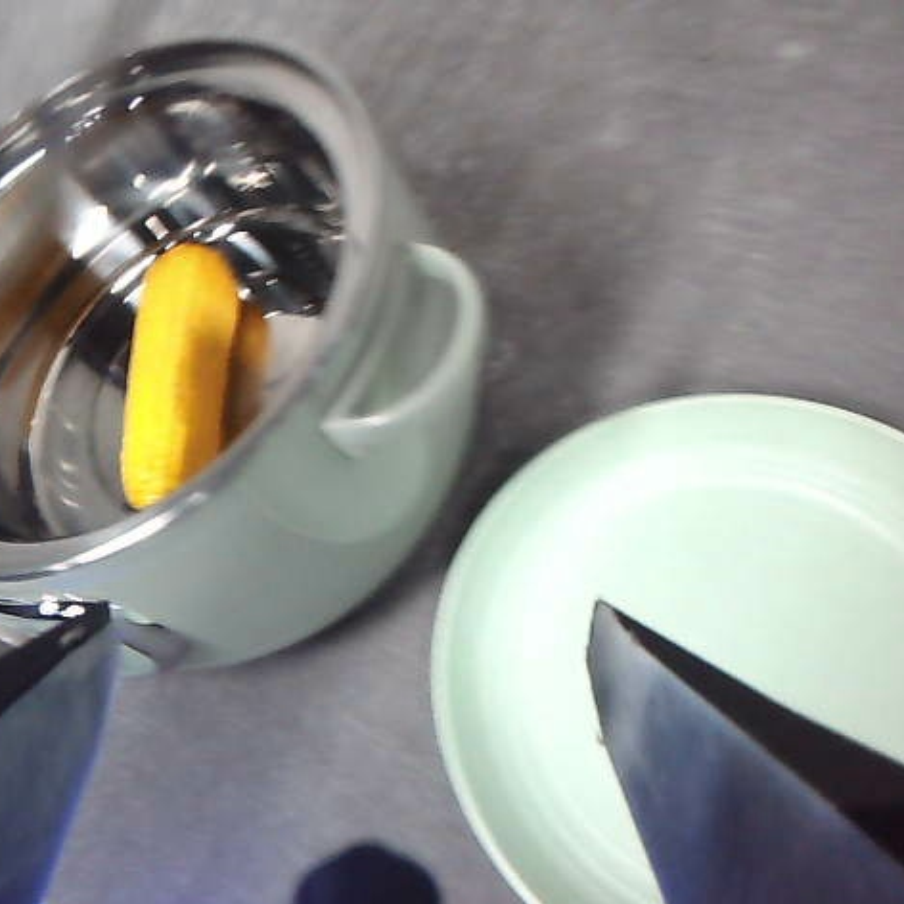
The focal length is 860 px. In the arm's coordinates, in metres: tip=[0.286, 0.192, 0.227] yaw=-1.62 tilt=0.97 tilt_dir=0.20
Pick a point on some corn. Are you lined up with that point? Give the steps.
Corn: at (188, 316)
Where the gripper would land, going straight down: (553, 832)
Offset right in the picture ≈ -0.119 m
Offset up in the picture ≈ 0.197 m
Picture right, in the arm's axes = (cos(yaw), sin(yaw)) = (cos(-1.62), sin(-1.62)) = (-0.049, -0.999)
Picture up, in the arm's axes = (-sin(yaw), cos(yaw)) = (0.999, -0.049)
Move = offset right · picture right + offset up · picture up = -0.119 · (-0.049, -0.999) + 0.197 · (0.999, -0.049) = (0.203, 0.109) m
New position = tip + move = (0.286, 0.192) + (0.203, 0.109) = (0.489, 0.301) m
Distance to move = √(0.203² + 0.109²) = 0.230 m
Lined up (within 0.02 m)? 0.230 ≥ 0.02, so no
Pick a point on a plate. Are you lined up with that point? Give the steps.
Plate: at (770, 531)
Where the gripper would land, going straight down: (553, 832)
Offset right in the picture ≈ 0.092 m
Offset up in the picture ≈ 0.097 m
Picture right, in the arm's axes = (cos(yaw), sin(yaw)) = (cos(-1.62), sin(-1.62)) = (-0.049, -0.999)
Picture up, in the arm's axes = (-sin(yaw), cos(yaw)) = (0.999, -0.049)
Move = offset right · picture right + offset up · picture up = 0.092 · (-0.049, -0.999) + 0.097 · (0.999, -0.049) = (0.092, -0.097) m
New position = tip + move = (0.286, 0.192) + (0.092, -0.097) = (0.378, 0.095) m
Distance to move = √(0.092² + (-0.097)²) = 0.134 m
Lined up (within 0.02 m)? 0.134 ≥ 0.02, so no
